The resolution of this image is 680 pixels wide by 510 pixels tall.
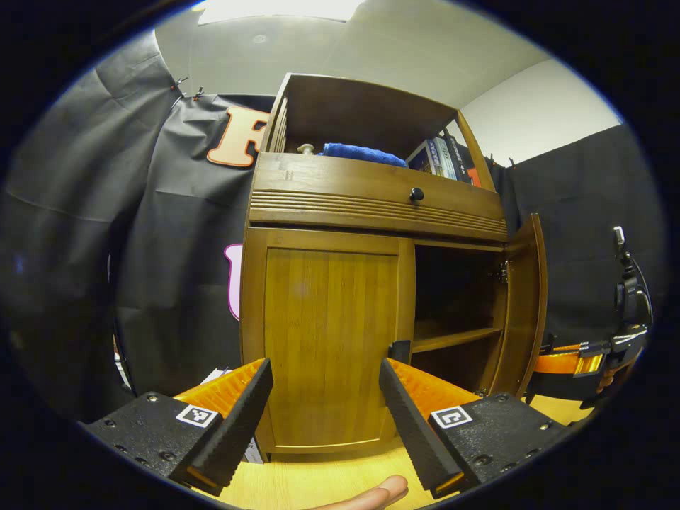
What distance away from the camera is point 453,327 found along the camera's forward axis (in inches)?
19.67

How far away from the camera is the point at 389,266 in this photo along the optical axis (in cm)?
34.9

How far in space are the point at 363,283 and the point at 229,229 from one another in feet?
1.645

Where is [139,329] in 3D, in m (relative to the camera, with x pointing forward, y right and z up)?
(0.396, -0.518, -0.221)

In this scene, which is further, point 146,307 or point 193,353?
point 193,353

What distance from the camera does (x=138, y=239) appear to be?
1.373 feet

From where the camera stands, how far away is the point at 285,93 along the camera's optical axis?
1.413 feet

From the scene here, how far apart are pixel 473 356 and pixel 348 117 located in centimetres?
89.0

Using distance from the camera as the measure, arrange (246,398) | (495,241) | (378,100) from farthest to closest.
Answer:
(378,100) → (495,241) → (246,398)

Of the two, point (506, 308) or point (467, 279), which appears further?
point (467, 279)

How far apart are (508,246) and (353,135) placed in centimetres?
65.0

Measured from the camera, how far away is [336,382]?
302 millimetres

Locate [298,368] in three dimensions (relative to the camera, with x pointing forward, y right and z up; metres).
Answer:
(0.293, -0.057, -0.187)

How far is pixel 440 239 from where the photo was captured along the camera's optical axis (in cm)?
39.2

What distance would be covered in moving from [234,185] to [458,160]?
0.696 m

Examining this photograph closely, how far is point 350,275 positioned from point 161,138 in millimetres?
744

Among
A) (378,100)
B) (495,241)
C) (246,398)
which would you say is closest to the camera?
(246,398)

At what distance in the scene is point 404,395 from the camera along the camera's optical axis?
95 mm

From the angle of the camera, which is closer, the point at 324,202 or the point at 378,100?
the point at 324,202

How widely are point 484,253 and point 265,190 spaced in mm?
508

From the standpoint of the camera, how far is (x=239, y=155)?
0.673m

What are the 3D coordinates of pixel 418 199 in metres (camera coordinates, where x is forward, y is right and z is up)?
(0.365, 0.135, 0.106)

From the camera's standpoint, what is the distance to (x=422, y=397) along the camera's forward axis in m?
0.092
